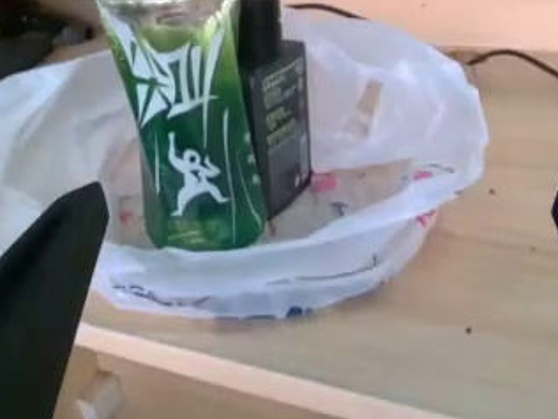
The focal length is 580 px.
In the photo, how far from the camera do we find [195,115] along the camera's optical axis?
0.945 feet

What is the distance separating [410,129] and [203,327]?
168 mm

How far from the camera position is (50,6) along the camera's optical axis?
2.587 feet

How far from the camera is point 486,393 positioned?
0.810 feet

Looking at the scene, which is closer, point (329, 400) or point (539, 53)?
point (329, 400)

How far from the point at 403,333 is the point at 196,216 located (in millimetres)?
125

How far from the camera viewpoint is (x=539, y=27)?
0.591 meters

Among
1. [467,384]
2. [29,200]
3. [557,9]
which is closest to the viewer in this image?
[467,384]

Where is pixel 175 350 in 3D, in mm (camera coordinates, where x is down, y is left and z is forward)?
(71, 51, 288)

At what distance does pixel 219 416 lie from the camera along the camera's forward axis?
1251 millimetres

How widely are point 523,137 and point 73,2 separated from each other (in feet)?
2.027

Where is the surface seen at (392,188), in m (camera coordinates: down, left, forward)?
(-0.012, -0.069, 0.346)

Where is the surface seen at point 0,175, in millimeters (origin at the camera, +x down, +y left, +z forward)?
(-18, 151, 319)

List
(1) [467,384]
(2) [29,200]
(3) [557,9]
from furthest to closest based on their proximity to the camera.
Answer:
(3) [557,9] > (2) [29,200] > (1) [467,384]

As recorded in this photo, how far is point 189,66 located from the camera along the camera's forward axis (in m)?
0.276

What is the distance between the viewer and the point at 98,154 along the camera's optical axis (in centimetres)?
38.1

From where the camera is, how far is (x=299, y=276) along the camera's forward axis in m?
0.291

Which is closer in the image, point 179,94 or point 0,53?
point 179,94

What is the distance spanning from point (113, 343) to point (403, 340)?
0.149 metres

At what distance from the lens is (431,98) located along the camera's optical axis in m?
0.344

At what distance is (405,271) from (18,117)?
0.757ft

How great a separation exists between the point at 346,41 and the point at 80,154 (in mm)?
190

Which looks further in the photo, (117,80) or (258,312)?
(117,80)
